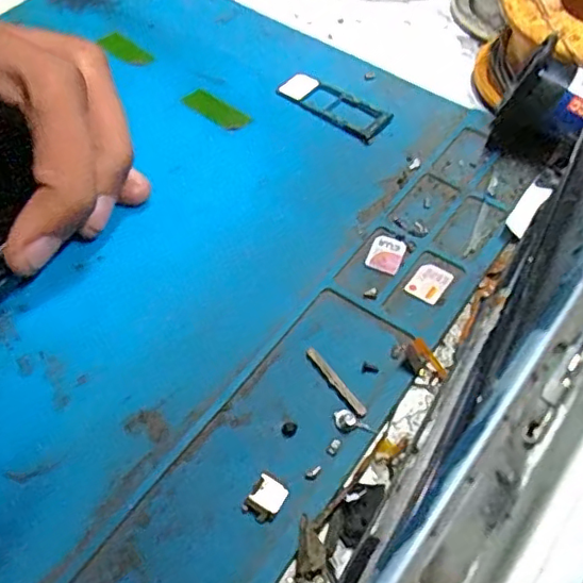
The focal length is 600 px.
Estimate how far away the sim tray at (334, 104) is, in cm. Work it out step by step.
Edges: (284, 82), (382, 131)
True size ≈ 3.7 cm
Size in pixels = √((382 − 284)² + (131 − 82)²) = 110 px
Depth = focal length × true size ÷ size in pixels = 600 × 3.7 ÷ 110 = 20.2 cm
